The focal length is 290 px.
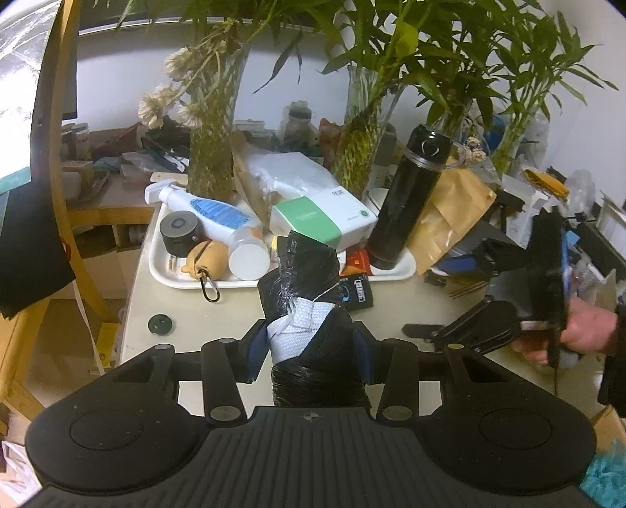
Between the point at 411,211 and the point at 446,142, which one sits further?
the point at 411,211

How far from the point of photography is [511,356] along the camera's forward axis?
0.38m

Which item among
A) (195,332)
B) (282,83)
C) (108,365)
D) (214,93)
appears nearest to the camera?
(195,332)

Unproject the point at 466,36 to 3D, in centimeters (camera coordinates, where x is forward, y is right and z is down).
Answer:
(41.0, 33.5, -47.7)

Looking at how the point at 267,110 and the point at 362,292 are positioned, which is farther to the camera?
the point at 267,110

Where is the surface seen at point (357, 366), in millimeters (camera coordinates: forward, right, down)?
(117, 20, 45)

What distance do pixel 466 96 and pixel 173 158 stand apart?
667 mm

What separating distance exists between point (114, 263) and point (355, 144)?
67.5 cm

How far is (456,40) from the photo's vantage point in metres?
0.32

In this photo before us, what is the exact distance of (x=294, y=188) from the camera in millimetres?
451

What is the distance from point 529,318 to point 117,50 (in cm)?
114.0

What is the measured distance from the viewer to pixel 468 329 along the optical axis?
23.8 cm

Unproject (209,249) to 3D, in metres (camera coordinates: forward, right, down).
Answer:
(0.351, -0.127, -0.014)

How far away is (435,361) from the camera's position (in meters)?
0.09

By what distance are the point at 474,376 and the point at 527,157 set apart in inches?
54.74

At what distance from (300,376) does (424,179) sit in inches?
13.67

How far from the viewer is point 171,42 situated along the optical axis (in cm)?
63.6

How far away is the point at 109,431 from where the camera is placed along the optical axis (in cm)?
4.5

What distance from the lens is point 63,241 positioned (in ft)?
1.37

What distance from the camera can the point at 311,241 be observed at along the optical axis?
145mm

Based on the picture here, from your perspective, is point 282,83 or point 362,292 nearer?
point 362,292

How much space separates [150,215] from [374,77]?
22.39 inches

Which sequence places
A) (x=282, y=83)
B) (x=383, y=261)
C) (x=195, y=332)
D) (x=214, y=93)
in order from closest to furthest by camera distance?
(x=195, y=332), (x=214, y=93), (x=383, y=261), (x=282, y=83)
